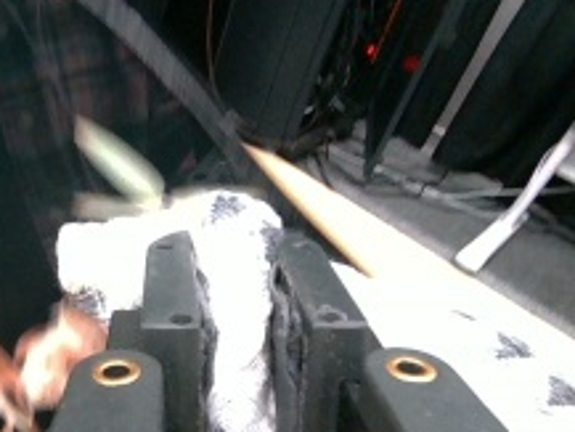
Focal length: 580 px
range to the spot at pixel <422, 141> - 227.8 centimeters
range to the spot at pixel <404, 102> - 165.0 centimeters
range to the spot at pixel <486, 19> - 201.2 centimeters
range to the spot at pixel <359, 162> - 205.2 centimeters
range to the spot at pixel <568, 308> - 179.3 centimeters
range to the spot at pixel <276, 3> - 154.7 centimeters
